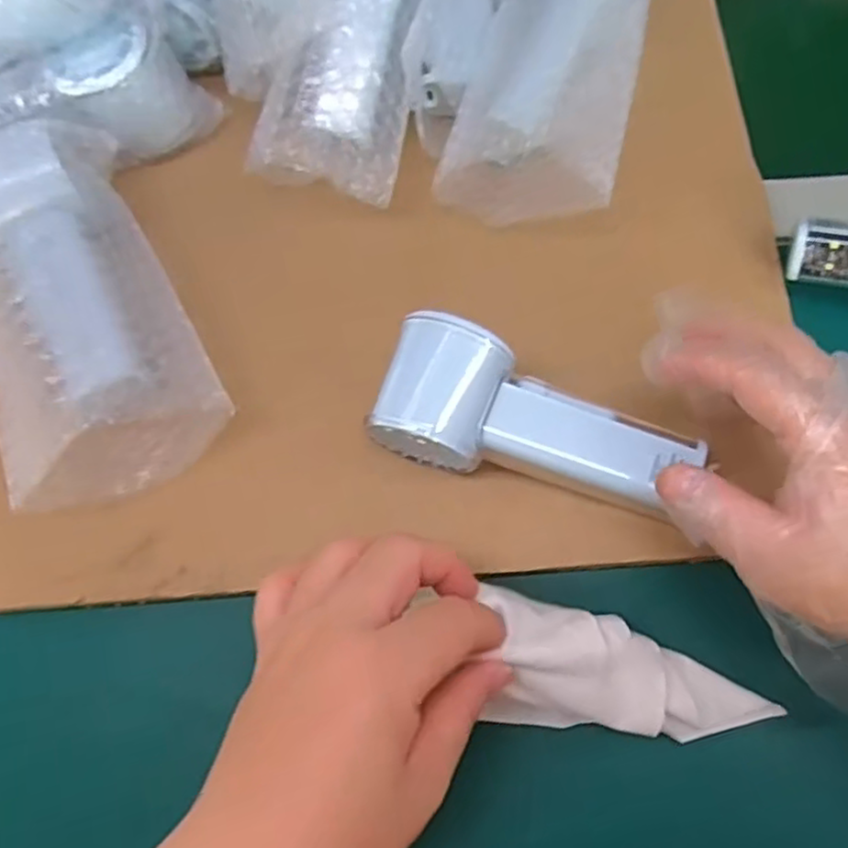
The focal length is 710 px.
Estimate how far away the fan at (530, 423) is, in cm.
33.2
